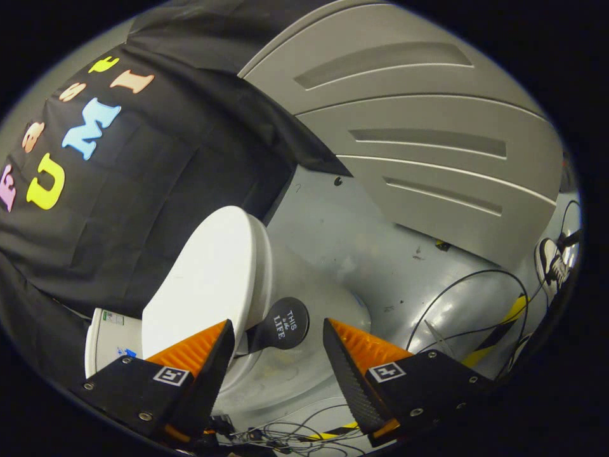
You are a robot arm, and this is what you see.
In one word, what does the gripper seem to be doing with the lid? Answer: Lifting
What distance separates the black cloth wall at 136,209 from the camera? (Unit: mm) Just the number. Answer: 772
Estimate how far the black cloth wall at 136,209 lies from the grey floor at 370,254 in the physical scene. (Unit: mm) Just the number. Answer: 1050
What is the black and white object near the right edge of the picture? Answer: A shoe
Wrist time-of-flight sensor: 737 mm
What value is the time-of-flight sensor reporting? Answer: 737 mm
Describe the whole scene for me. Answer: A gripper with black and orange fingers is at a white toilet, next to a round black tab on its lid. Behind it, a black cloth carries colourful letters spelling "Fast UMI", and a large grey panelled object stands at the upper right. The floor is grey, with loose cables and yellow and black striped tape on it.
